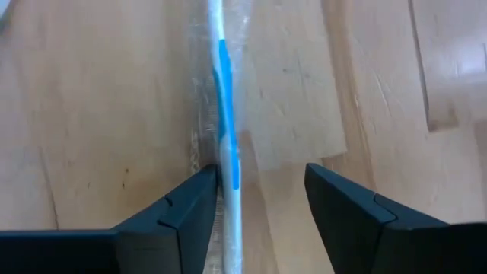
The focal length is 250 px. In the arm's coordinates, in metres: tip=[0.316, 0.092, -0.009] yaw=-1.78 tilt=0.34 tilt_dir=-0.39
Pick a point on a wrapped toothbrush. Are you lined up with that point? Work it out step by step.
Wrapped toothbrush: at (226, 144)
Spot straight below the gripper: (265, 175)
Offset right in the image ≈ -0.017 m
Offset up in the image ≈ 0.014 m
Image right, in the arm's axes = (cos(yaw), sin(yaw)) = (cos(-1.78), sin(-1.78)) = (-0.208, -0.978)
Image up, in the arm's axes = (-sin(yaw), cos(yaw)) = (0.978, -0.208)
Move = offset right × image right + offset up × image up = -0.017 × (-0.208, -0.978) + 0.014 × (0.978, -0.208) = (0.017, 0.014) m
New position = tip + move = (0.316, 0.092) + (0.017, 0.014) = (0.333, 0.106) m
Length of the move = √(0.017² + 0.014²) = 0.022 m
Lined up (within 0.02 m)? 0.022 ≥ 0.02, so no
